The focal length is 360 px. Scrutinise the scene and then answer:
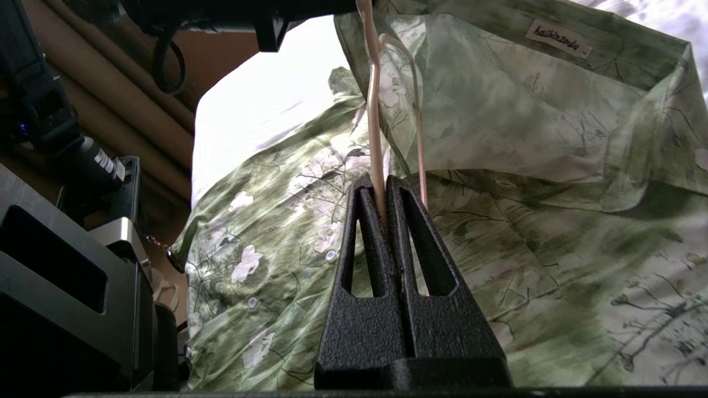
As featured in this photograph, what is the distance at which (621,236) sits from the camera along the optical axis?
270 mm

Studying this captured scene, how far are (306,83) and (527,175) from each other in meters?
0.440

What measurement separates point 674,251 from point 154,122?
159.3 centimetres

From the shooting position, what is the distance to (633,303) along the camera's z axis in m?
0.240

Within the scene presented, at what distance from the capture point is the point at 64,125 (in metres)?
0.577

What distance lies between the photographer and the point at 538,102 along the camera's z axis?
12.10 inches

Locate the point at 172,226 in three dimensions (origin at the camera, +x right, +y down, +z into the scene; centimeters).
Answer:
(-85.7, 12.2, 166.1)

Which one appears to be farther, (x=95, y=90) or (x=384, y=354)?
(x=95, y=90)

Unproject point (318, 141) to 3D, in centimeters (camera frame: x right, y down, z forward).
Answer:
(-5.4, -8.7, 52.0)

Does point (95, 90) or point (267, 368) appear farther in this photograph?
point (95, 90)

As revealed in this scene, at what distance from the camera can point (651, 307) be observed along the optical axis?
233mm

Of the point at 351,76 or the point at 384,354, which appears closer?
the point at 384,354

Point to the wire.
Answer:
[374, 110]

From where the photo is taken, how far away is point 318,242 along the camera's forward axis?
40.8 cm

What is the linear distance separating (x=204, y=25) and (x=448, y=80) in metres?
0.208

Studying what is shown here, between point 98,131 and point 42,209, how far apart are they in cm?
114.1

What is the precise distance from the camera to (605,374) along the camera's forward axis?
22.6 cm

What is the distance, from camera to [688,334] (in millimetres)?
214
